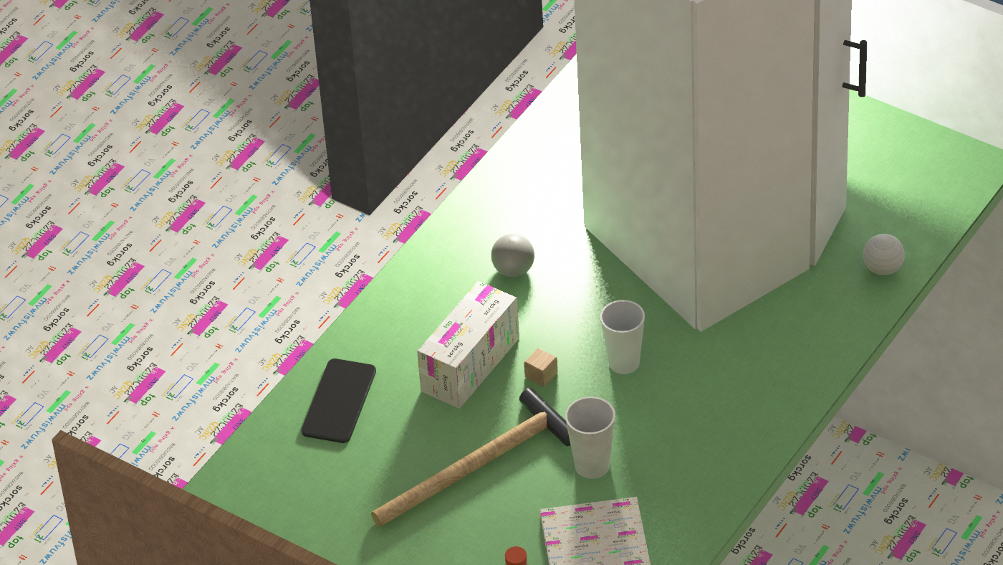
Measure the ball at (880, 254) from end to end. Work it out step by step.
Real size ≈ 6.1 cm
Opposite edges: (863, 254), (904, 254)
Size in the image = 904 − 863 = 41 px
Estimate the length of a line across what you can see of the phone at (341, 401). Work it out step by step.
Real size ≈ 7.5 cm
Opposite edges: (316, 392), (361, 409)
Size in the image = √((361 − 316)² + (409 − 392)²) = 48 px
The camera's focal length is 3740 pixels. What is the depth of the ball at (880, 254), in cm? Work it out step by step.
Depth = focal length × real size ÷ size in the image = 3740 × 6.1 ÷ 41 = 556.4 cm
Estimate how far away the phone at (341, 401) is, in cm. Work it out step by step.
Depth = focal length × real size ÷ size in the image = 3740 × 7.5 ÷ 48 = 584.4 cm
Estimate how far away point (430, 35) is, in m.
6.879
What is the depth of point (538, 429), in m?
5.480
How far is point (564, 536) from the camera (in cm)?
533.8
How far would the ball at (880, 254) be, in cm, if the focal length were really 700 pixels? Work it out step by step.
Depth = focal length × real size ÷ size in the image = 700 × 6.1 ÷ 41 = 104.1 cm
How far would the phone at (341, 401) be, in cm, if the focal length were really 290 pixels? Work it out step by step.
Depth = focal length × real size ÷ size in the image = 290 × 7.5 ÷ 48 = 45.3 cm
